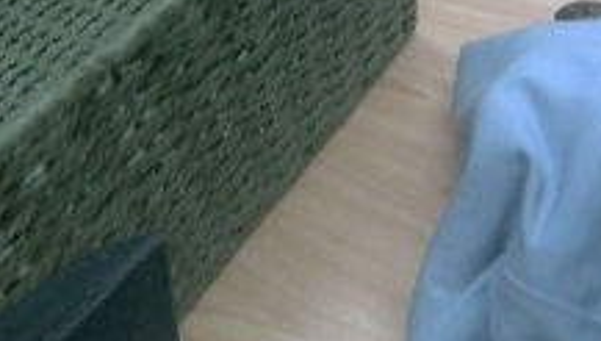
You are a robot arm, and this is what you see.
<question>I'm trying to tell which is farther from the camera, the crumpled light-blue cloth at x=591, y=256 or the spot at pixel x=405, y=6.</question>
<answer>spot at pixel x=405, y=6</answer>
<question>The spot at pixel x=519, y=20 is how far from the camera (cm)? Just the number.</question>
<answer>35.0</answer>
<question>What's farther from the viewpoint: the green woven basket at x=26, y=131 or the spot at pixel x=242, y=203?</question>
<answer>spot at pixel x=242, y=203</answer>
